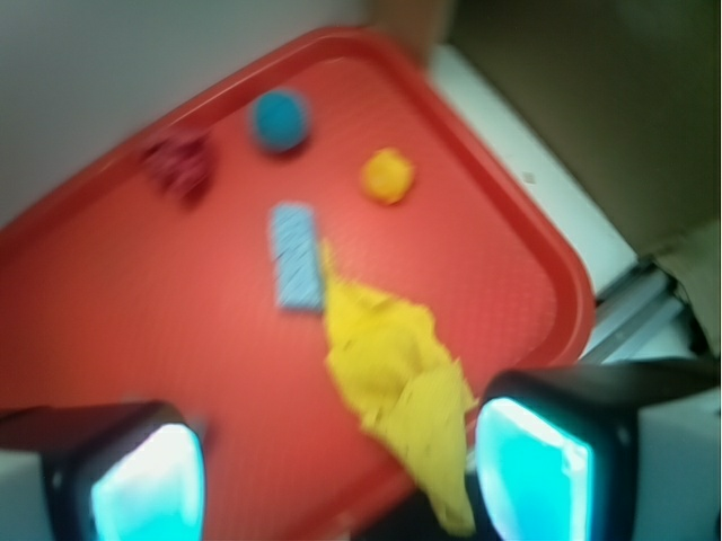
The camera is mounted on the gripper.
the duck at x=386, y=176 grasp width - 1.3 inches
